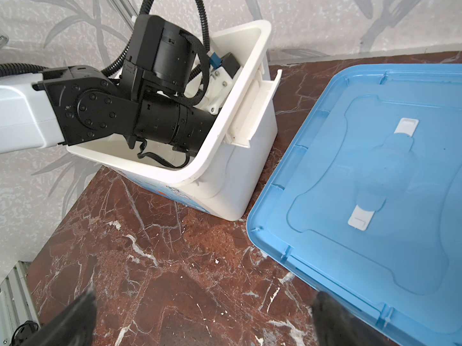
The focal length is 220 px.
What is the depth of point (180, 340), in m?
0.304
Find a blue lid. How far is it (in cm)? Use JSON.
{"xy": [419, 184], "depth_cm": 25.5}
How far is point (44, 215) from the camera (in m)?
0.640
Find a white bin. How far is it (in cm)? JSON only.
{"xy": [214, 184], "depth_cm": 26.7}
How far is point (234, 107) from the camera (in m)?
0.232
